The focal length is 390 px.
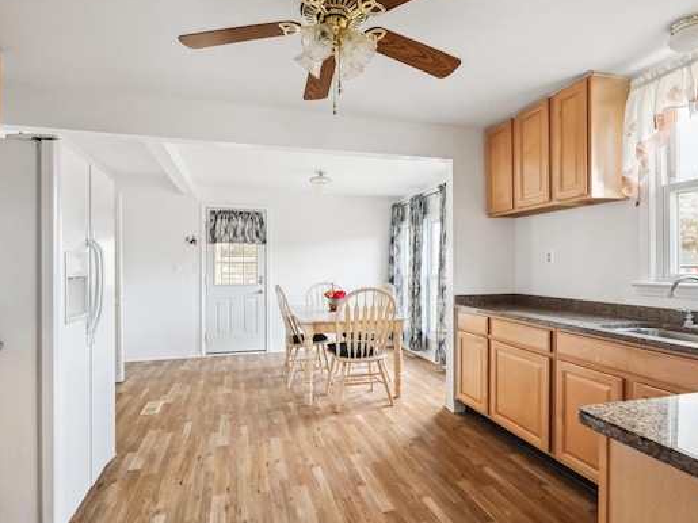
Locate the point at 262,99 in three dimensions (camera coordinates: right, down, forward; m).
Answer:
(-0.61, -1.13, 2.71)

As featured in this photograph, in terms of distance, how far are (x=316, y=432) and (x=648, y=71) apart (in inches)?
123

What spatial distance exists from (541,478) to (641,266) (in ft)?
4.56

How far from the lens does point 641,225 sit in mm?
2370

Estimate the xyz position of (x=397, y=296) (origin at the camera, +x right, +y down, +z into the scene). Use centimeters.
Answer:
(72, 52, 578)

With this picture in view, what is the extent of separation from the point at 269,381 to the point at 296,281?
1.84m

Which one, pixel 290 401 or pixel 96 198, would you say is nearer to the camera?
pixel 96 198

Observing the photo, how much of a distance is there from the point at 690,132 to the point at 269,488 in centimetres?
307

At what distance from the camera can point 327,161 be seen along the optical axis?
4066 mm

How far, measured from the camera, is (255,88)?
2553 millimetres

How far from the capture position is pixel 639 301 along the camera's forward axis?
7.77 feet

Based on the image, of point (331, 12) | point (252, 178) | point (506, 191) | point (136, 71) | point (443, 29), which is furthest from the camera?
point (252, 178)

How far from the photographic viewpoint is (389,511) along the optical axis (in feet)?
6.13

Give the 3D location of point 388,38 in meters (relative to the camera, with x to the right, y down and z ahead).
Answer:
(0.15, -0.89, 1.57)

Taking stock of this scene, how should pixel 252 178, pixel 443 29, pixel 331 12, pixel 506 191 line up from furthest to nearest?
pixel 252 178
pixel 506 191
pixel 443 29
pixel 331 12

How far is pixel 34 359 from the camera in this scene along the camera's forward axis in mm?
1617

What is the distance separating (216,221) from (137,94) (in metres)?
2.70

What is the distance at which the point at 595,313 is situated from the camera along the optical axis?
2.61m

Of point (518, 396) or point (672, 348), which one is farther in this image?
point (518, 396)

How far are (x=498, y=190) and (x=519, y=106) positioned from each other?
633 mm

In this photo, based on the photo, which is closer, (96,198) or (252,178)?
(96,198)

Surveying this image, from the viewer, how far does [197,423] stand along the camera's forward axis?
9.62 feet

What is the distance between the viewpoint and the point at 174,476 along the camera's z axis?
7.17 feet
